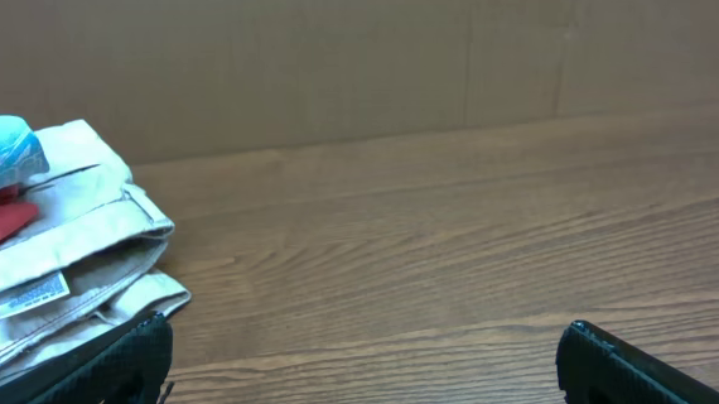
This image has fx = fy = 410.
Input: From the jaws, how far left or right is the small white label at (29,296)?
a) 21 cm to the left
b) 21 cm to the right
Output: a) 21 cm to the left
Input: Find the distance between the blue fabric at (4,155) and the camera.
a) 26 cm
b) 54 cm
Output: a) 26 cm
Input: Gripper needs to go left or right to reach the blue fabric at (4,155)?
a) left
b) right
Output: a) left
Input: gripper pushed 31 cm where it points... still short of the small white label at (29,296)?
a) Yes
b) No
Output: b) No
